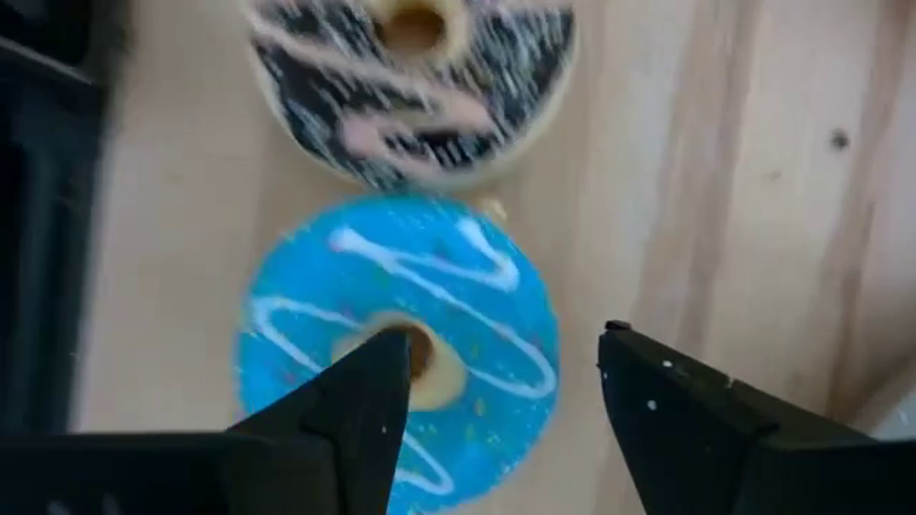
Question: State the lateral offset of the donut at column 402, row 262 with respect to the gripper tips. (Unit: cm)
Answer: 2.4 centimeters left

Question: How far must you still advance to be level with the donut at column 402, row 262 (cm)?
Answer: 0.6 centimeters

